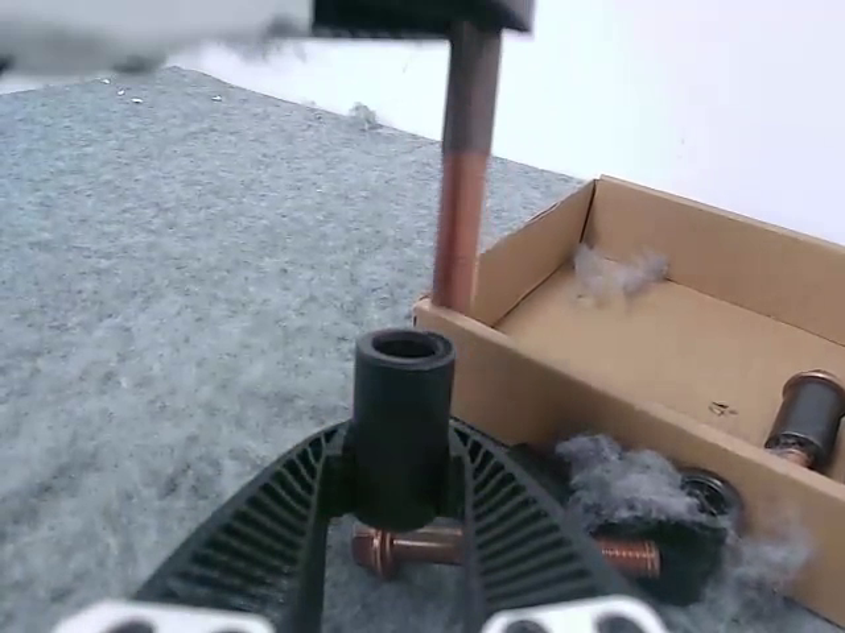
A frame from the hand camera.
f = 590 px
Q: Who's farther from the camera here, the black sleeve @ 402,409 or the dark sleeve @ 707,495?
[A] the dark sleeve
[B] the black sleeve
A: A
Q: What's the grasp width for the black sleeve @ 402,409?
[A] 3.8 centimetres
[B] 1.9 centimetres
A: B
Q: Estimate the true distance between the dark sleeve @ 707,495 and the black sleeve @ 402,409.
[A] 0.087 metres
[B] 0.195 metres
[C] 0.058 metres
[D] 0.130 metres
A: A
